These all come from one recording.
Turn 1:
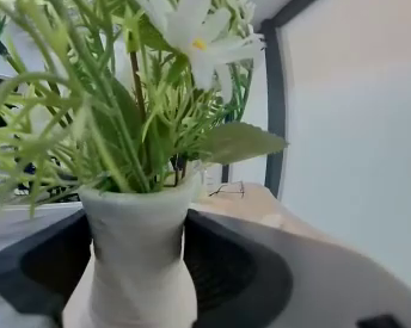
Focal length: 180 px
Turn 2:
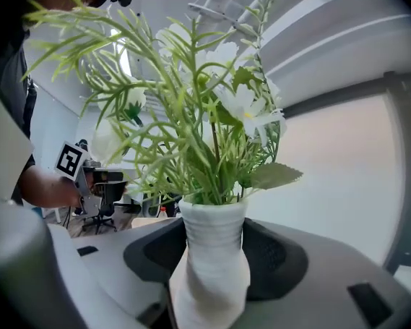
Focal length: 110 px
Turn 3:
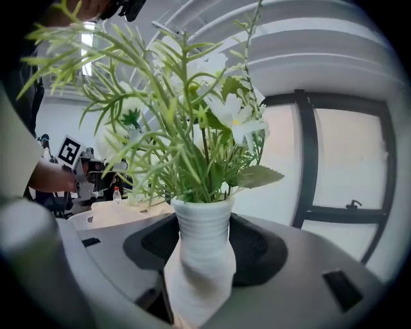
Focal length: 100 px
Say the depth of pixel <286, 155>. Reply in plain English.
In this image, the depth of pixel <286, 155> is roughly 59.7 centimeters.
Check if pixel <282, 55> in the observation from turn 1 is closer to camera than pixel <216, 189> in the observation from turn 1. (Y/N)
N
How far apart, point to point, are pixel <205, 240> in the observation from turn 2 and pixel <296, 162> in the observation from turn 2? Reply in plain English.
Measured point to point, pixel <205, 240> in the observation from turn 2 and pixel <296, 162> in the observation from turn 2 are 85.3 centimeters apart.
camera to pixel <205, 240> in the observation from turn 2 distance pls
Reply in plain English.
Pixel <205, 240> in the observation from turn 2 sits 7.8 centimeters from the camera.
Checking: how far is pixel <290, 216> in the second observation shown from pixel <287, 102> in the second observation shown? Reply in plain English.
The vector from pixel <290, 216> in the second observation shown to pixel <287, 102> in the second observation shown has a length of 83.8 centimeters.
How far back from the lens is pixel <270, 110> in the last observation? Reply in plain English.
The estimated depth of pixel <270, 110> in the last observation from the camera is 66.1 centimeters.
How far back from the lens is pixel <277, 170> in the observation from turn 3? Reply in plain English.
Pixel <277, 170> in the observation from turn 3 has a depth from the camera of 63.5 centimeters.
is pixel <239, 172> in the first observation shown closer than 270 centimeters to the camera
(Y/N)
Y
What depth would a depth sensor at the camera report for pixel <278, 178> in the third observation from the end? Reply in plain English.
The distance between the lens and pixel <278, 178> in the third observation from the end is 129.6 centimeters.
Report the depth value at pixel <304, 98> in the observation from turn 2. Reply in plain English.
Pixel <304, 98> in the observation from turn 2 appears at a camera distance of 50.8 centimeters.
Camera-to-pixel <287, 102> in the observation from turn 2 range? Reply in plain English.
Seen from the camera, pixel <287, 102> in the observation from turn 2 lies at a depth of 61.2 centimeters.
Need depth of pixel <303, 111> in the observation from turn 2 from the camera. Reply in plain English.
The depth of pixel <303, 111> in the observation from turn 2 is 56.7 centimeters.
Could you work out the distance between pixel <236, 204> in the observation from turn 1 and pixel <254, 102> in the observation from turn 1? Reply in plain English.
In the real scene, pixel <236, 204> in the observation from turn 1 and pixel <254, 102> in the observation from turn 1 are separated by 111.7 centimeters, point to point.
